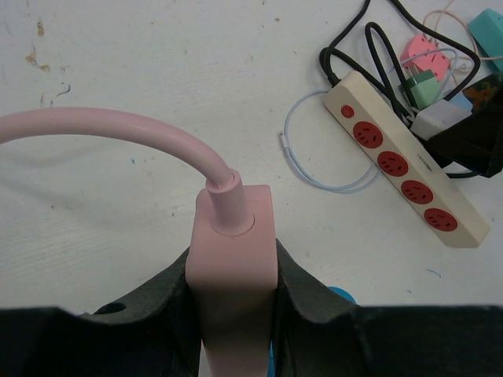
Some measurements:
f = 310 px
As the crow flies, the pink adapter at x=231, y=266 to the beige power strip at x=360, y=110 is 29 cm.
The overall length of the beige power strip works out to 24 cm.
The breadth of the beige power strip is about 5 cm.
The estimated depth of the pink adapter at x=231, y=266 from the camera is 9 cm.
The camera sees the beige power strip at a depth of 33 cm.
